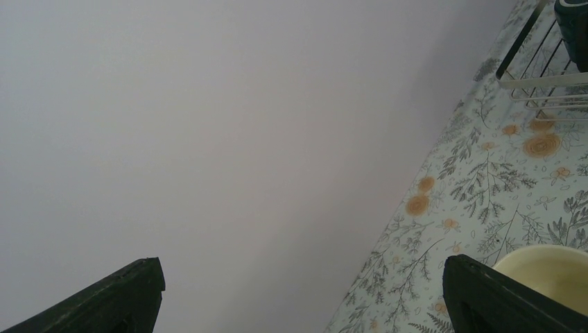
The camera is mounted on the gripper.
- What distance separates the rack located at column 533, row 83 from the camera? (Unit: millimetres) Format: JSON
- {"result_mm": 361}
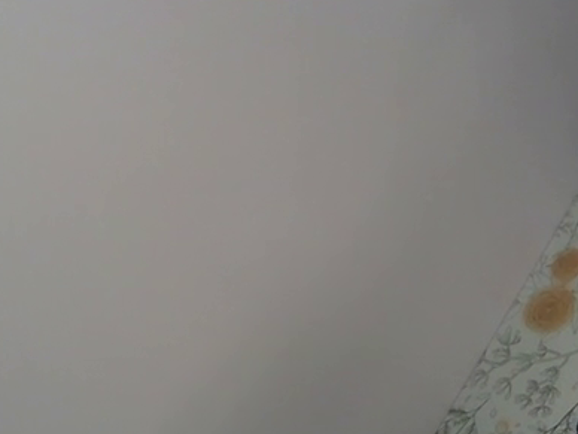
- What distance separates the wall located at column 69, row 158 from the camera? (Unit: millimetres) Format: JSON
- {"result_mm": 336}
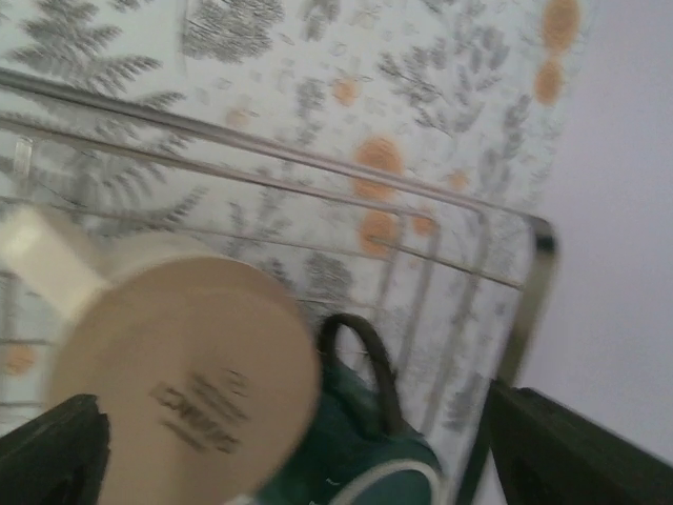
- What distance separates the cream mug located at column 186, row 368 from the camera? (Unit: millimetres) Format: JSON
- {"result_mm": 136}
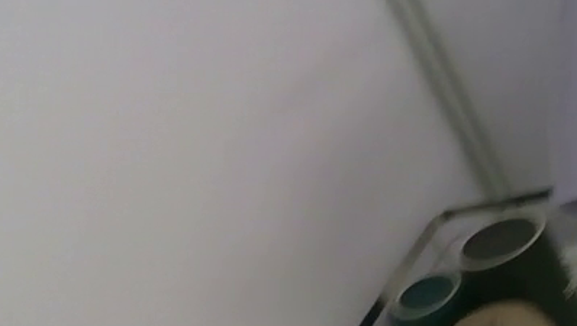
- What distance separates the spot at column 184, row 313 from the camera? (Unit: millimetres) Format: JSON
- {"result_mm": 483}
